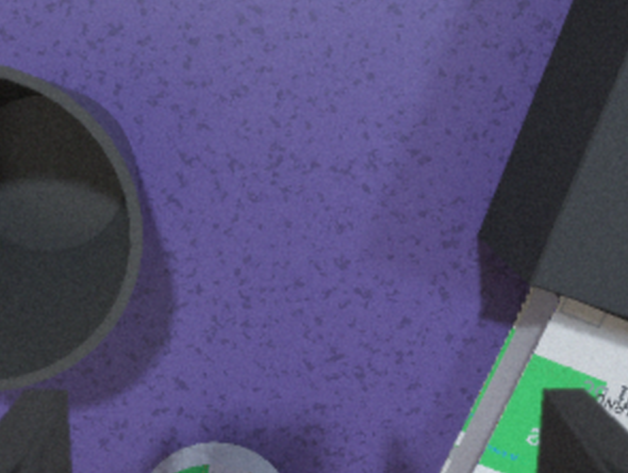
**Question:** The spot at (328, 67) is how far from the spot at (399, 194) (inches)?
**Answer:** 2 inches.

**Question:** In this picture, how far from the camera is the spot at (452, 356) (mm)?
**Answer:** 302 millimetres.

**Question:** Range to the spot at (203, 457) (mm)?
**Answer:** 294 millimetres.

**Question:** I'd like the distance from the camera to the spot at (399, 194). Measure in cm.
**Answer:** 28 centimetres.

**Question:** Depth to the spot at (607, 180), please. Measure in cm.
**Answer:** 23 centimetres.

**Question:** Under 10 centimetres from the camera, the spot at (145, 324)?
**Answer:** No.

